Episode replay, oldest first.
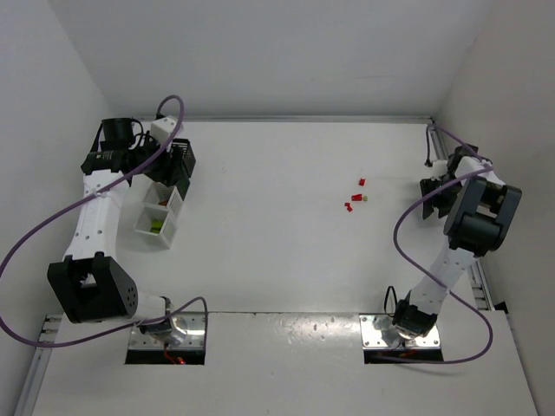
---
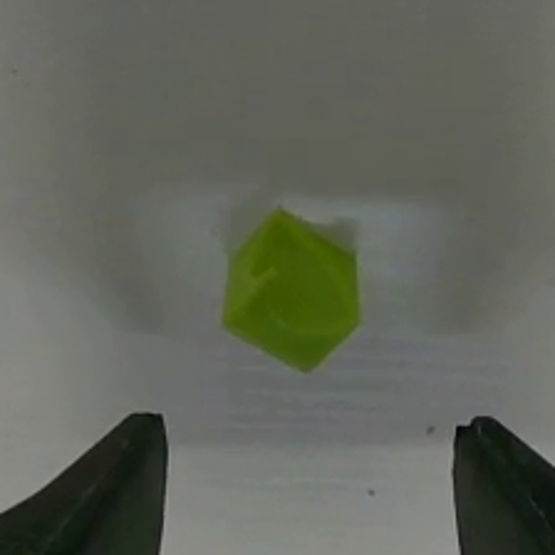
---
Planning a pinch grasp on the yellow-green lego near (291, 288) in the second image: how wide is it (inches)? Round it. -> 1 inch.
